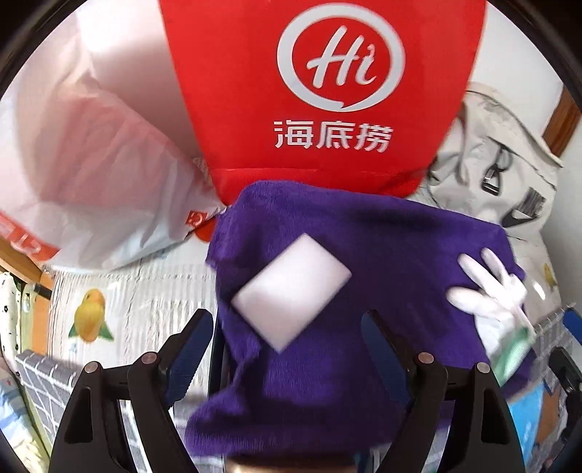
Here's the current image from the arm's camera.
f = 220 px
Q1. The surface at (191,346) — depth?
A1. 8.2cm

Q2. Next: the surface at (360,354) or the surface at (391,273), which is closer to the camera?
A2. the surface at (360,354)

Q3. How far back from the lens is the surface at (268,212)?
A3. 20.0cm

Q4. From the surface at (360,354), how far is the surface at (191,346)?
A4. 13.7cm

Q5. Camera-to-surface at (351,173) range?
A5. 19.3cm

